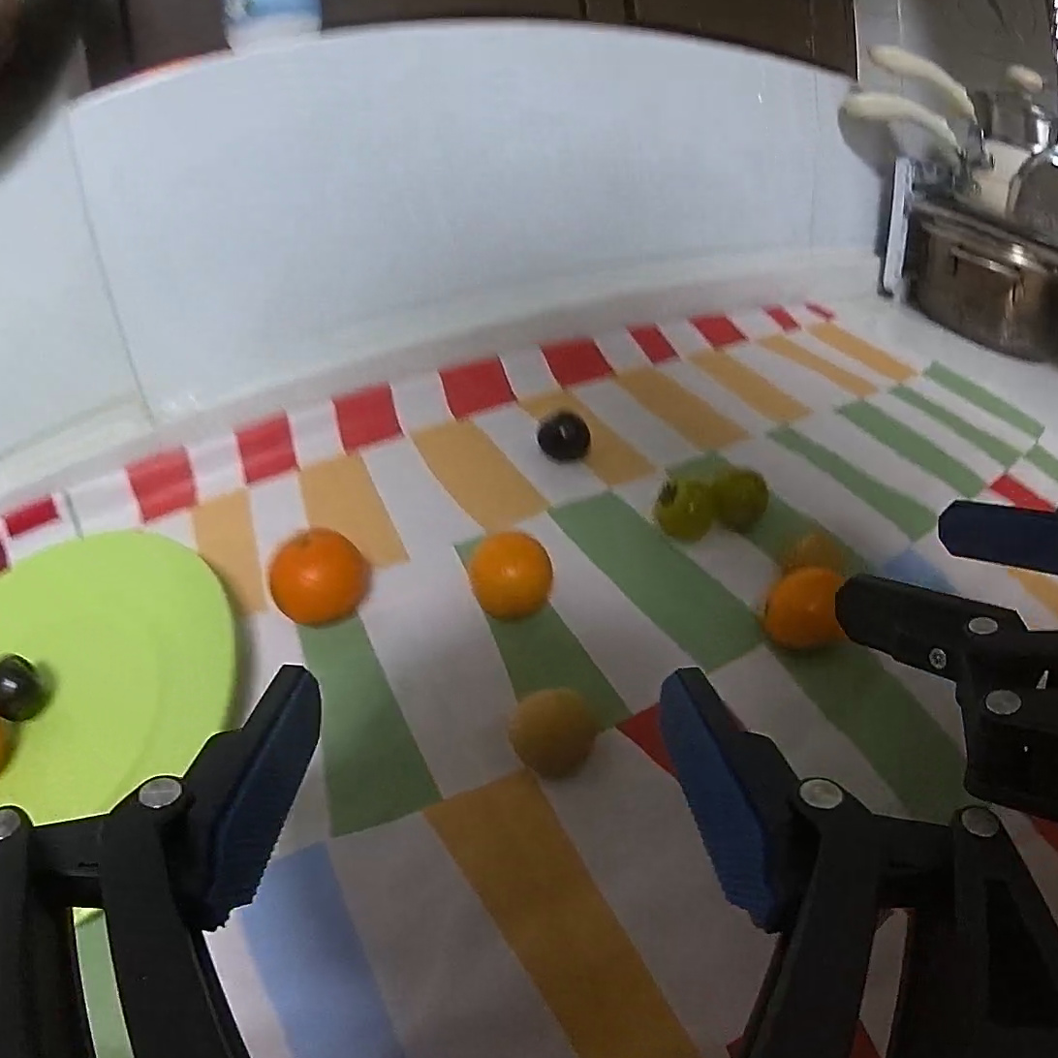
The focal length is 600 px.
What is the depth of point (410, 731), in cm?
19.6
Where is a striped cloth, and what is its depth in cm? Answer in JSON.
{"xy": [460, 937], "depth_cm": 13.7}
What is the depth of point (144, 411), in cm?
32.0
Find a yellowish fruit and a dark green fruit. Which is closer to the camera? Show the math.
Yellowish fruit: at (552, 731), depth ≈ 17.0 cm
Dark green fruit: at (687, 508), depth ≈ 24.7 cm
Depths: 17.0 < 24.7
Closer to the camera: yellowish fruit
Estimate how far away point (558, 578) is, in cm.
24.8
